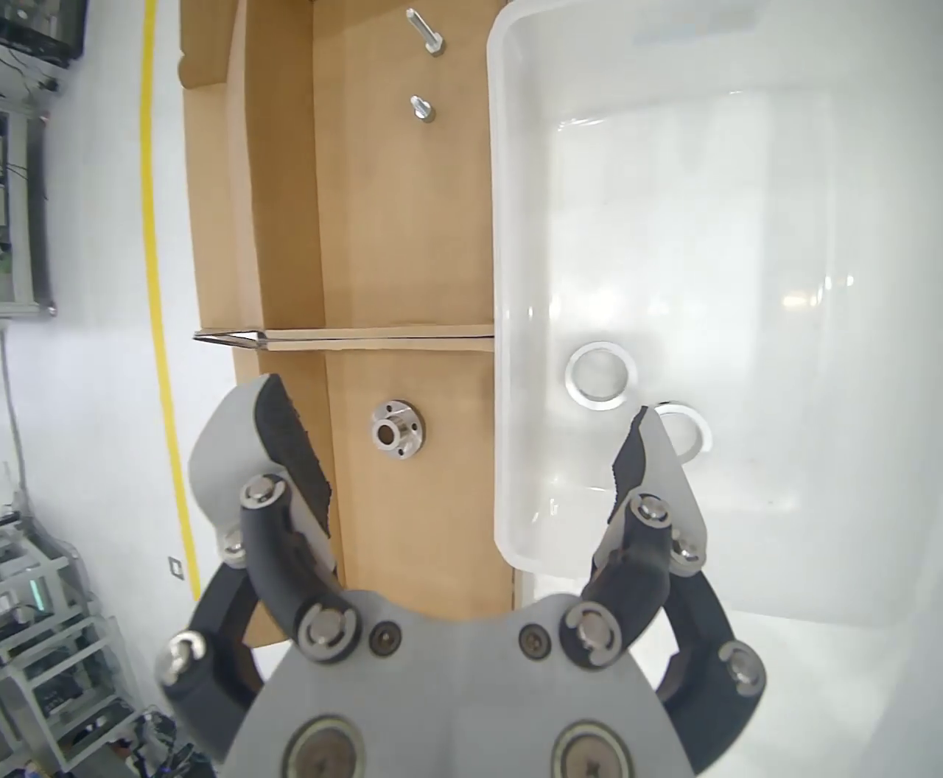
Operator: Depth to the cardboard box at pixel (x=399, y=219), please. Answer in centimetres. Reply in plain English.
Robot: The z-distance from the camera to the cardboard box at pixel (x=399, y=219) is 30.0 centimeters.
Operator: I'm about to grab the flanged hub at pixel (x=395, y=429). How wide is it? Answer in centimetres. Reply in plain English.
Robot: The flanged hub at pixel (x=395, y=429) has a width of 4.7 centimeters.
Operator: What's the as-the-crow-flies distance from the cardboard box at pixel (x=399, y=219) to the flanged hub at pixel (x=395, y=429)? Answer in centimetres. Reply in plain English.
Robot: The flanged hub at pixel (x=395, y=429) lies at a distance from the cardboard box at pixel (x=399, y=219) of about 18.1 centimeters.
